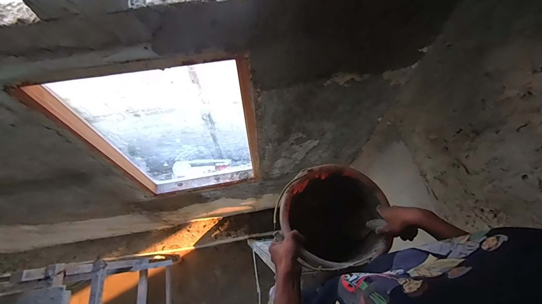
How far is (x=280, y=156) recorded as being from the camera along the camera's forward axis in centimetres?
155.6

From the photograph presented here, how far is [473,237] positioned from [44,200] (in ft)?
6.604

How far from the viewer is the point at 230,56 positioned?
0.843m

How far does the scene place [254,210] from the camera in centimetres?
246.8

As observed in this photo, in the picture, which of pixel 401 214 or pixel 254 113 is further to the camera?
pixel 254 113

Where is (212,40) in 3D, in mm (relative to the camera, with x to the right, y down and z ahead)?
(-178, -343, 799)

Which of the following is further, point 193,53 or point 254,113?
point 254,113

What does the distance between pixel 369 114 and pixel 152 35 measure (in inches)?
41.45

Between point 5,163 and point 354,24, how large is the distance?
149.6cm

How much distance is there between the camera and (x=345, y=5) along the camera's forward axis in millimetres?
726

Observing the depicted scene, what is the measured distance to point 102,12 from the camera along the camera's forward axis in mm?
656

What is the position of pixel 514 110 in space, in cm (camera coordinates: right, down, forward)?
(62.4, -10.6, 66.8)

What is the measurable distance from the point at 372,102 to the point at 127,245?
92.48 inches

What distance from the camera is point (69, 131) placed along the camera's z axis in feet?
3.293

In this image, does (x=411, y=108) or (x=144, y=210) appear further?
(x=144, y=210)

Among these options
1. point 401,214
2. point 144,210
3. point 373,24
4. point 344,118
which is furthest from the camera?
point 144,210

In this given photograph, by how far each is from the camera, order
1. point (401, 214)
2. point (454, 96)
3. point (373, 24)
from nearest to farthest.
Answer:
point (401, 214) → point (373, 24) → point (454, 96)

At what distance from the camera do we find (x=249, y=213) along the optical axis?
2483 mm

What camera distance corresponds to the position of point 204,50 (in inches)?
31.91

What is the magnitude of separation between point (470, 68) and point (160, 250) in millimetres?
2559

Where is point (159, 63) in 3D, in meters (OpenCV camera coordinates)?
(-0.346, -0.274, 0.807)

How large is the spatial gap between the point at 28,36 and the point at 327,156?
1432mm

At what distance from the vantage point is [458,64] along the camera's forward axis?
0.813 meters
